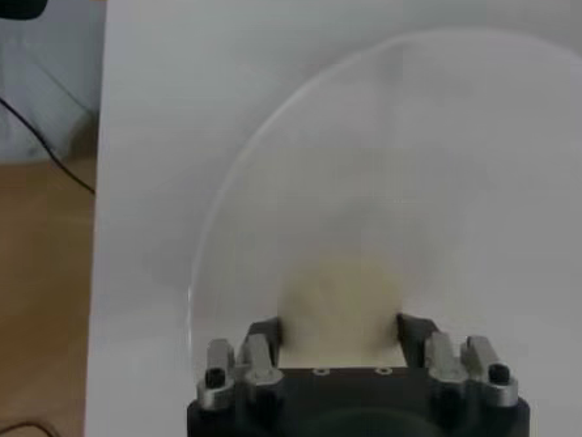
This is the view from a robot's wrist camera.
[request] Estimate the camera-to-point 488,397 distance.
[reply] 14.3 centimeters
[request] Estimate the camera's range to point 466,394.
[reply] 14.6 centimeters
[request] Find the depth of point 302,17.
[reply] 24.4 centimeters
